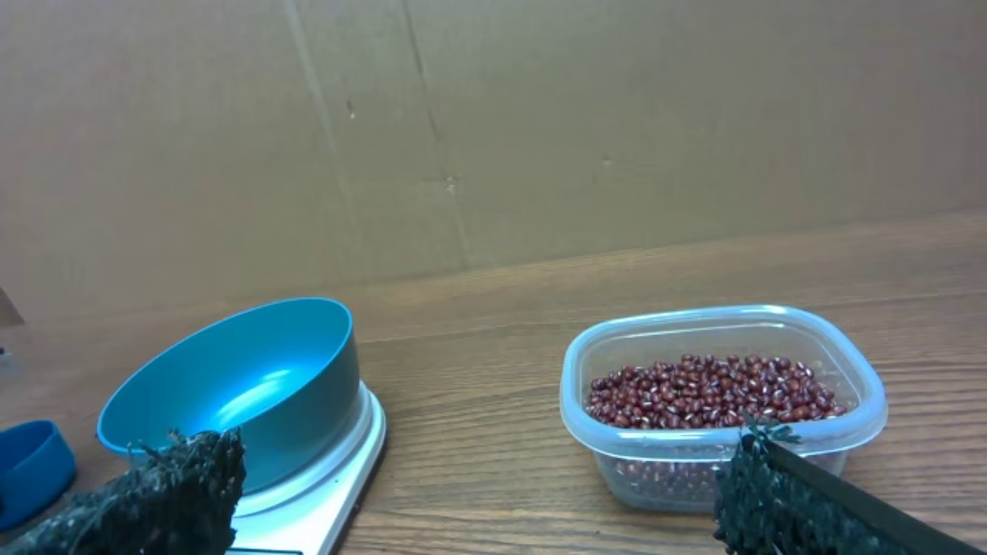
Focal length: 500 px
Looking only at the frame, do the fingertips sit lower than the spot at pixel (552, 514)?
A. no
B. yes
A
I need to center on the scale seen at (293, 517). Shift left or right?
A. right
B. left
B
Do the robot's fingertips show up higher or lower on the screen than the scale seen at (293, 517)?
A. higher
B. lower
A
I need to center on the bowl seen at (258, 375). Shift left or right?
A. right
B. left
B
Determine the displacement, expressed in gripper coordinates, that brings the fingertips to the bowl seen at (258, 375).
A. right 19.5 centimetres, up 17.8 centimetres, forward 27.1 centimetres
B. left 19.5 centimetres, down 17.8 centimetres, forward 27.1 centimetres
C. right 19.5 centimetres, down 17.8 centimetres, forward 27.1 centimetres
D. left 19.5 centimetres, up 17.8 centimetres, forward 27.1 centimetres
B
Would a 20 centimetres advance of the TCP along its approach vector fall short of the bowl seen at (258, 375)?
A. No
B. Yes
B
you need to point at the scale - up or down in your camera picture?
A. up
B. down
B
